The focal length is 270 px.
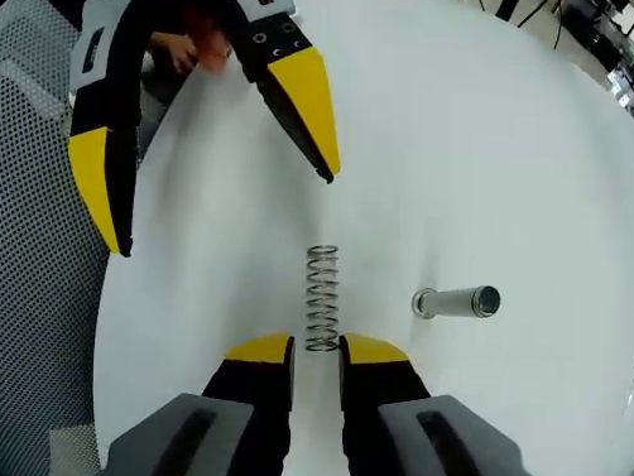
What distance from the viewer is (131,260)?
13.9 centimetres

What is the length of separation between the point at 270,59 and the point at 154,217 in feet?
0.397

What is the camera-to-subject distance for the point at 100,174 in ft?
0.224

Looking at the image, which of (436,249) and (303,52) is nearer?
(303,52)

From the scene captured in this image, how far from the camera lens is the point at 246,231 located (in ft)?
0.472

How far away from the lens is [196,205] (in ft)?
0.485

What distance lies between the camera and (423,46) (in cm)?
18.8

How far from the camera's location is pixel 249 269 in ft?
0.455

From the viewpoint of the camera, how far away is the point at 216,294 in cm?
13.5

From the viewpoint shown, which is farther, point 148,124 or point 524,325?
point 148,124

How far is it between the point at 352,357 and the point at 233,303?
0.074 meters

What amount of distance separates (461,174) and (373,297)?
0.098 metres

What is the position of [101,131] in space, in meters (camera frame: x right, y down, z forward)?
(-0.075, -0.036, 0.066)

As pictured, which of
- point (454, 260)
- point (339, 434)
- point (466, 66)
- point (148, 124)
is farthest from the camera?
point (466, 66)

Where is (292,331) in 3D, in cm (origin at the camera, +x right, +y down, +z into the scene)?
(-1.2, 4.8, 13.1)

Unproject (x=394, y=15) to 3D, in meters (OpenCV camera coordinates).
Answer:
(0.086, -0.232, 0.201)

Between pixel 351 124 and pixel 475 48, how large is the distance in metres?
0.196

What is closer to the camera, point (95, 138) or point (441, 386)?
point (95, 138)

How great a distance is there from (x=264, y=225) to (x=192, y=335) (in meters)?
0.074

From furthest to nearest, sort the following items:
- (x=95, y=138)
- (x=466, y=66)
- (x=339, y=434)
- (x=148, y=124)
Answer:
(x=466, y=66)
(x=148, y=124)
(x=339, y=434)
(x=95, y=138)

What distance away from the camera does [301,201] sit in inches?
5.84

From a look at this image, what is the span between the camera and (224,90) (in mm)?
171
